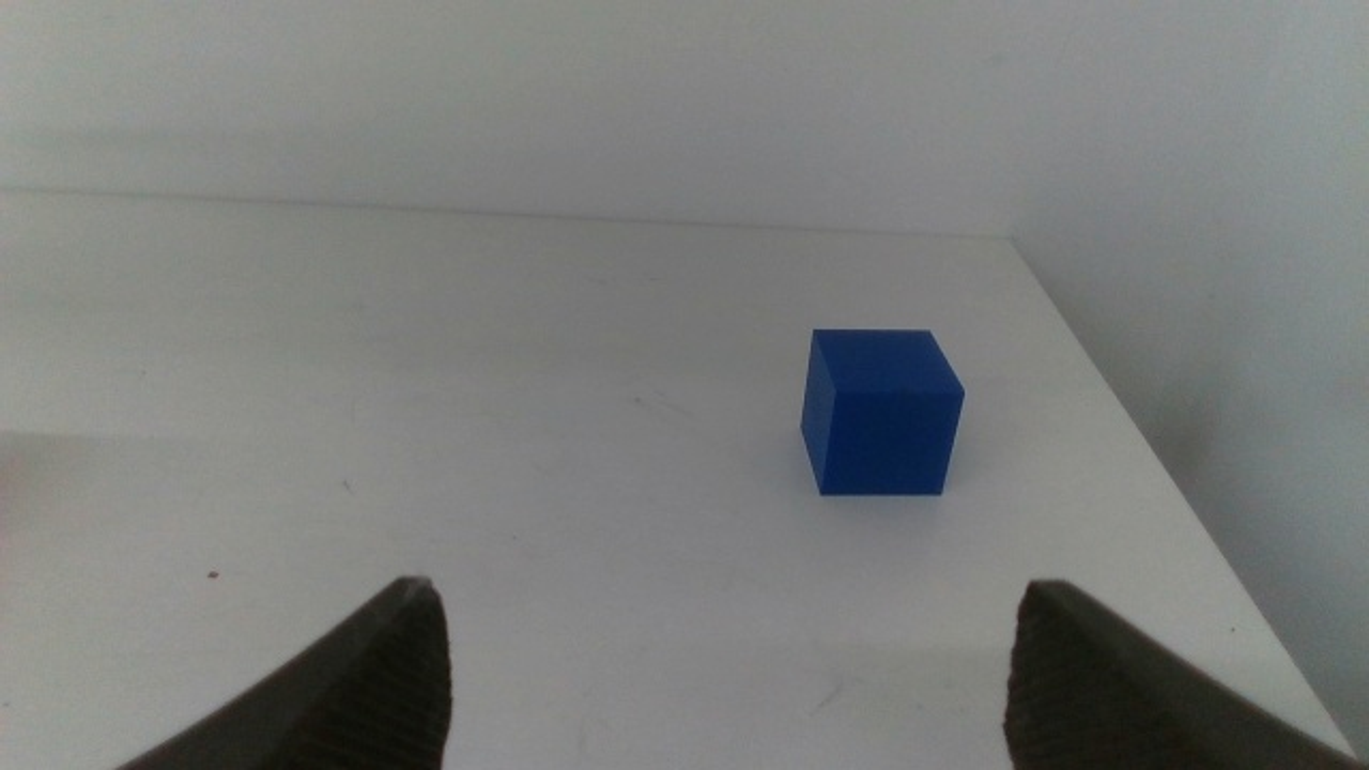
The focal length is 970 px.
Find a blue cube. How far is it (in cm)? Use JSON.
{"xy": [886, 394], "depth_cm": 37.6}
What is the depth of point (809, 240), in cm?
63.6
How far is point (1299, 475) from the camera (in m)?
0.530
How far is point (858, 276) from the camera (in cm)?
59.5
